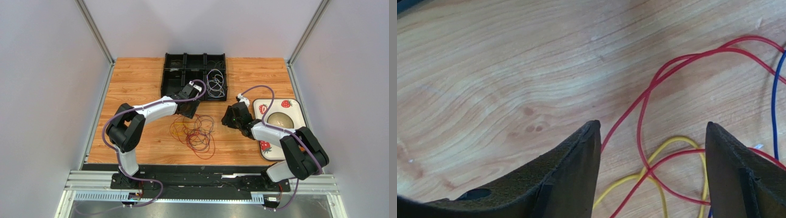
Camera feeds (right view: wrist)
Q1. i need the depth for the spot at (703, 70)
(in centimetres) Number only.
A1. 16.6

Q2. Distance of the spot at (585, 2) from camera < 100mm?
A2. no

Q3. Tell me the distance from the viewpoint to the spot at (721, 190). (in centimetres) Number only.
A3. 10.8

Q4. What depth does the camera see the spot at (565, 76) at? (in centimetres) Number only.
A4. 18.7

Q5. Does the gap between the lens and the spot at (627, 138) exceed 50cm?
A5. no

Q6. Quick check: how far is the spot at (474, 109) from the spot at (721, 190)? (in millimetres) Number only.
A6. 149

